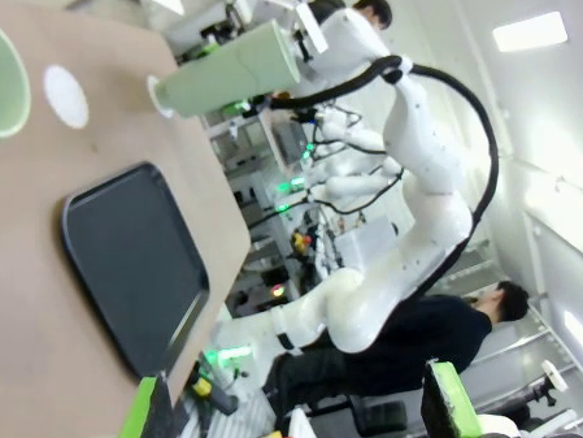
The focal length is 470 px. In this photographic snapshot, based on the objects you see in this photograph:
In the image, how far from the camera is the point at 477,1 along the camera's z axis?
3.650 metres

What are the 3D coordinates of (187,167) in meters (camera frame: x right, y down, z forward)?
(-0.225, -0.113, 1.001)

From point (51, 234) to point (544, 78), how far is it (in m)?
3.687

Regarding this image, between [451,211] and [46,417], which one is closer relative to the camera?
[46,417]

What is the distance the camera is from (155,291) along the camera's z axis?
655mm

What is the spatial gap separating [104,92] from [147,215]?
0.234 m

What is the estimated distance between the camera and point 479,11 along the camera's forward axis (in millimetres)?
3679

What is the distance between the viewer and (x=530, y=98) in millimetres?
3516

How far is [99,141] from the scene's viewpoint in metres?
0.674

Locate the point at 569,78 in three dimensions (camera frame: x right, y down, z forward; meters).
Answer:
(2.019, -0.996, 2.882)

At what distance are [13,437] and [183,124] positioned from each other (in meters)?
0.881

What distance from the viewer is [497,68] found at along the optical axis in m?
3.834

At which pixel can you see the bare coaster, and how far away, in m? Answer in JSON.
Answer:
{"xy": [65, 98], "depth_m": 0.609}

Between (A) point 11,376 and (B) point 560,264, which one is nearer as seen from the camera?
(A) point 11,376

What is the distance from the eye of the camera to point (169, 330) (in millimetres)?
653

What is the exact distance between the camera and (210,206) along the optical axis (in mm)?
1051

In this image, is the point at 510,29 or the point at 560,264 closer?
the point at 510,29

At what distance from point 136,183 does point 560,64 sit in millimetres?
3307
